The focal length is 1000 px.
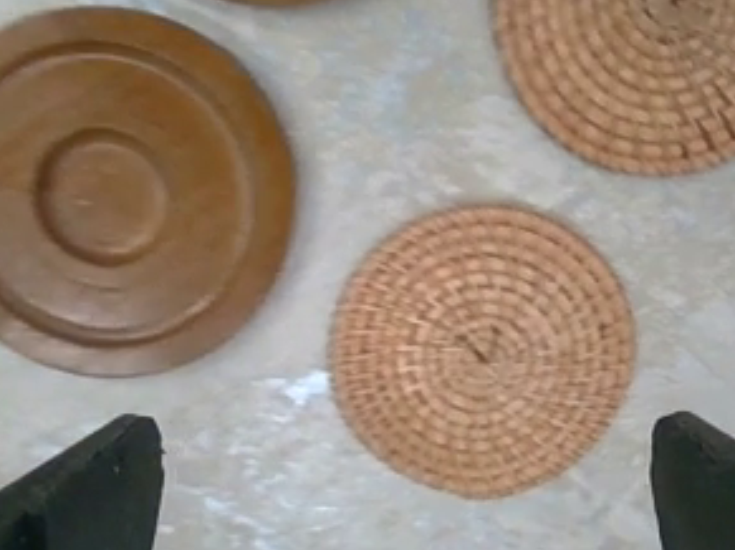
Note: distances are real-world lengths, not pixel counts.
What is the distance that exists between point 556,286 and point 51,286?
0.156 m

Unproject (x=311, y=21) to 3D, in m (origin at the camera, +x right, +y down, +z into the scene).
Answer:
(-0.016, -0.074, 0.295)

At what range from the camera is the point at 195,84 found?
11.35 inches

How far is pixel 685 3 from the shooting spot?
0.296 metres

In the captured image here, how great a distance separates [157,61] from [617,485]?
0.205 metres

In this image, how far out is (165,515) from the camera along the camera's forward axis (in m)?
0.332

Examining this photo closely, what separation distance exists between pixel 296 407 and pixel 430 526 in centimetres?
6.4

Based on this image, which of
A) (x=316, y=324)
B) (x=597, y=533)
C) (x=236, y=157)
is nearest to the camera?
(x=236, y=157)

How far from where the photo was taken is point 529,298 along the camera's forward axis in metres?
0.317

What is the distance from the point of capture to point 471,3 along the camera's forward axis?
11.67 inches

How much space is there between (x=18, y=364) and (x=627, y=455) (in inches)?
8.01

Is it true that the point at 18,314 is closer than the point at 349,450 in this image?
Yes

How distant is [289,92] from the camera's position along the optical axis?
0.983 ft

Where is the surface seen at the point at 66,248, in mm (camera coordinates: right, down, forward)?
(-89, -8, 301)

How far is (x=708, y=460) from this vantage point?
122 millimetres

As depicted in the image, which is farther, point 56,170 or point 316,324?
point 316,324

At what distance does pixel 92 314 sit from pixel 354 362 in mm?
82

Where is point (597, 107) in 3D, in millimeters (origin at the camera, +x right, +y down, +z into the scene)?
(70, -51, 302)

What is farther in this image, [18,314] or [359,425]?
[359,425]

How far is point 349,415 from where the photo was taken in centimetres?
32.4

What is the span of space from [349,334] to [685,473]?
0.631 feet

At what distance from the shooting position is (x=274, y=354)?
1.050 ft

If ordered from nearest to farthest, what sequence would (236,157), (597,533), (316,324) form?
(236,157)
(316,324)
(597,533)
